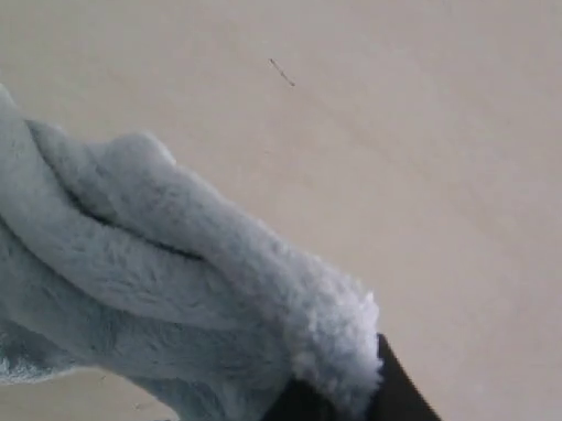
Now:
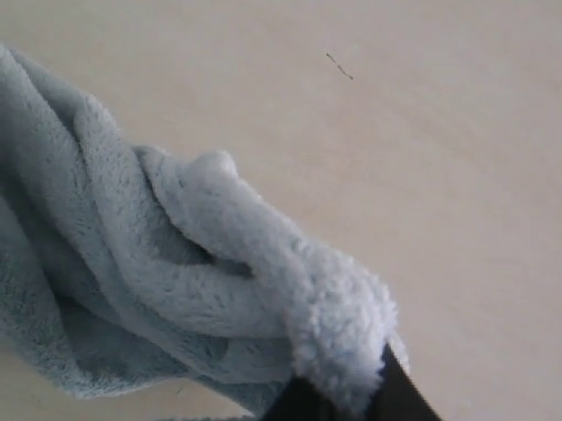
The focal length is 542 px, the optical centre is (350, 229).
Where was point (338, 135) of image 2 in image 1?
[280, 138]
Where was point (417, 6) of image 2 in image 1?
[363, 20]
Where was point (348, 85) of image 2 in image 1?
[293, 91]
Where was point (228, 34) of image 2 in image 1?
[176, 33]
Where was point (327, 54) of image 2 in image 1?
[274, 60]
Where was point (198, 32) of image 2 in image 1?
[146, 29]
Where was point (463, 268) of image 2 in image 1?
[391, 271]
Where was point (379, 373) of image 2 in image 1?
on the gripper
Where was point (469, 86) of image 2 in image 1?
[408, 101]
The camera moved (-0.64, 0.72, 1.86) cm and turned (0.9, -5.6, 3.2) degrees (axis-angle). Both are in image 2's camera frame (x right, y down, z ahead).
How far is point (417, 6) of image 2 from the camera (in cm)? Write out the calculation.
Same point in image 1: (363, 20)
Lens distortion: small
With the camera's turn undone = (363, 20) rotated by (-0.9, 5.6, -3.2) degrees = (405, 27)
Disparity in y = 27 - 6 = 21 px
Pixels from centre = 27 - 229 = -202 px
Depth = (focal length * move down - pixels from centre * move ahead) / disparity = (542 * 0.72 - (-202) * 1.86) / 21 = (390.24 - (-375.72)) / 21 = 765.96 / 21 = 36.5 cm
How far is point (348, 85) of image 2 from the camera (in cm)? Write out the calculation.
Same point in image 1: (293, 91)
Lens distortion: small
With the camera's turn undone = (293, 91) rotated by (-0.9, 5.6, -3.2) degrees = (339, 103)
Disparity in y = 103 - 85 = 18 px
Pixels from centre = 103 - 229 = -126 px
Depth = (focal length * move down - pixels from centre * move ahead) / disparity = (542 * 0.72 - (-126) * 1.86) / 18 = (390.24 - (-234.36)) / 18 = 624.6 / 18 = 34.7 cm
